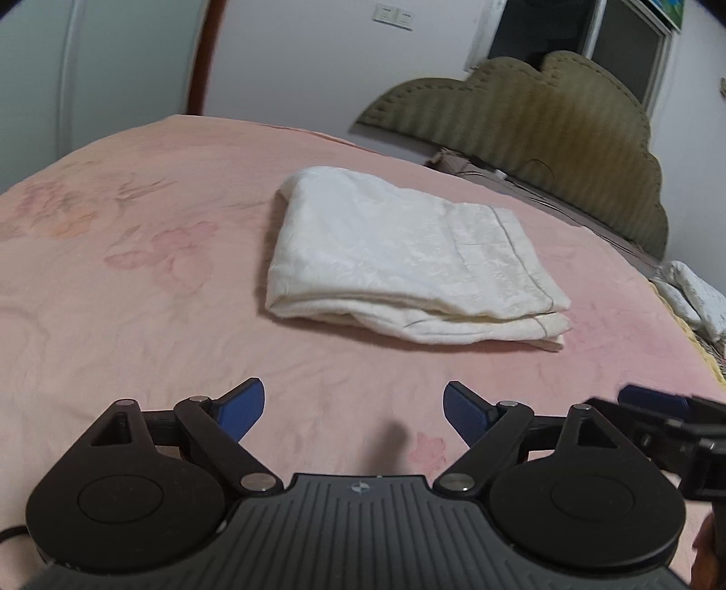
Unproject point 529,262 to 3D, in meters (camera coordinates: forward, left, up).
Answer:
(0.319, -0.179, 0.045)

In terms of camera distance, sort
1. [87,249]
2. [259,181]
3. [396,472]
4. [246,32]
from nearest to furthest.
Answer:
[396,472] → [87,249] → [259,181] → [246,32]

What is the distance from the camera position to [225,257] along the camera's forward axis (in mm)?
259

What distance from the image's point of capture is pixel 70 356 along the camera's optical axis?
0.456 feet

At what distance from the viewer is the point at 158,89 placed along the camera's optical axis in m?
0.96

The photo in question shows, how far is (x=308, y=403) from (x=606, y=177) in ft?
6.55

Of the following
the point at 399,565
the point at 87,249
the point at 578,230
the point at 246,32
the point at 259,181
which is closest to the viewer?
the point at 399,565

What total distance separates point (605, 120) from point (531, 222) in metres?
1.29

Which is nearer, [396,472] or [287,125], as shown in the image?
[396,472]

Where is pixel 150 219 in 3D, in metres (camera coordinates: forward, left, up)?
(0.268, 0.194, 0.081)

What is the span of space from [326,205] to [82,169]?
34.0 cm

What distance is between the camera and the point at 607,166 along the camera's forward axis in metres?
1.36

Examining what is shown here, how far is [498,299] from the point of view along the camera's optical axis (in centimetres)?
27.1

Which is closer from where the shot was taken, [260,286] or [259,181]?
[260,286]

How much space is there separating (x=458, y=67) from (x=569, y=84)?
0.58 meters

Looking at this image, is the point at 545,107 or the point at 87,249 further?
the point at 545,107

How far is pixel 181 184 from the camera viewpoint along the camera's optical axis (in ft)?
1.10

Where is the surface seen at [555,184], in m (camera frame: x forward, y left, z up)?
(1.466, -1.024, 0.627)

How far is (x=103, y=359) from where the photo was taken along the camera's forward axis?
151 mm

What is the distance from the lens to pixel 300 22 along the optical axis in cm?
111.4

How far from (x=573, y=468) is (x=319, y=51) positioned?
1657 mm

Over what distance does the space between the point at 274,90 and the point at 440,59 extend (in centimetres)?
77.7

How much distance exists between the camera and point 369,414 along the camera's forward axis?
186 millimetres
